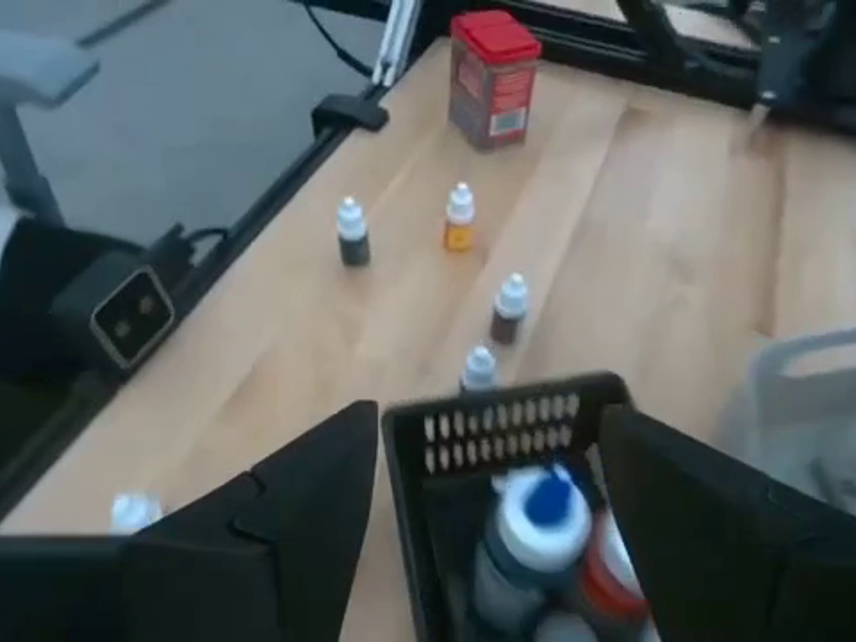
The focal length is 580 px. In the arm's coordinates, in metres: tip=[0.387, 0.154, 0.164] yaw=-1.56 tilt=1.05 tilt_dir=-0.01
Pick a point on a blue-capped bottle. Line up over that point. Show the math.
Blue-capped bottle: at (544, 509)
Spot straight below the gripper: (456, 632)
Gap right in the picture ≈ 0.022 m
Gap up in the picture ≈ 0.015 m
Picture right, in the arm's axes = (cos(yaw), sin(yaw)) = (cos(-1.56), sin(-1.56)) = (0.011, -1.000)
Picture up, in the arm's axes = (-sin(yaw), cos(yaw)) = (1.000, 0.011)
Move = gap right · picture right + gap up · picture up = 0.022 · (0.011, -1.000) + 0.015 · (1.000, 0.011) = (0.015, -0.022) m
Target = tip + move = (0.387, 0.154) + (0.015, -0.022) = (0.402, 0.132) m
Distance to move = √(0.015² + (-0.022)²) = 0.027 m
Lined up to begin with (within 0.02 m)? 0.027 ≥ 0.02, so no
